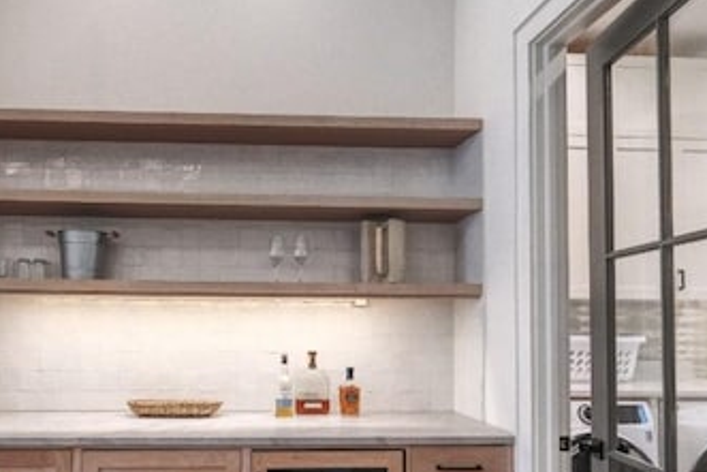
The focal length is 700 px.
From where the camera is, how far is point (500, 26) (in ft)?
9.40

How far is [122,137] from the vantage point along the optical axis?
2.95m

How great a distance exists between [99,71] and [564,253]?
207 cm

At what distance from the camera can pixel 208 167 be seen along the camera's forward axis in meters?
3.12

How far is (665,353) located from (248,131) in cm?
173

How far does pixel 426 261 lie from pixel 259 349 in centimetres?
84

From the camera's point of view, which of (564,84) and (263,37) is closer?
(564,84)

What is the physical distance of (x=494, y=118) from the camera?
2.88 meters

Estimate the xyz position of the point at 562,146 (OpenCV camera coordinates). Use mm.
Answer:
(690, -292, 2559)

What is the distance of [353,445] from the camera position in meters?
2.45

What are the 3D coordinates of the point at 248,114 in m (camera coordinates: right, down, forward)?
(-0.46, -0.52, 3.05)

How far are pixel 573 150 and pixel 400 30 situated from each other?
105cm

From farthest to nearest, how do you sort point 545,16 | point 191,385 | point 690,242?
point 191,385 > point 545,16 > point 690,242

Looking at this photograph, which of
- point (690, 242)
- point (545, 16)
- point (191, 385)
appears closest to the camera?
point (690, 242)

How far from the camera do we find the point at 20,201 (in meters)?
2.65

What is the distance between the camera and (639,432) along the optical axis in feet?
6.90

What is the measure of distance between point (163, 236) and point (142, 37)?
2.91 feet

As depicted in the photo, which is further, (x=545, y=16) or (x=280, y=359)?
(x=280, y=359)

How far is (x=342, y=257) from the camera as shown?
3.19 metres

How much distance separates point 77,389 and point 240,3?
6.12 ft

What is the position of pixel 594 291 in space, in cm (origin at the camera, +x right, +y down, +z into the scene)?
(75, 18, 236)

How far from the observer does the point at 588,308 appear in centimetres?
257
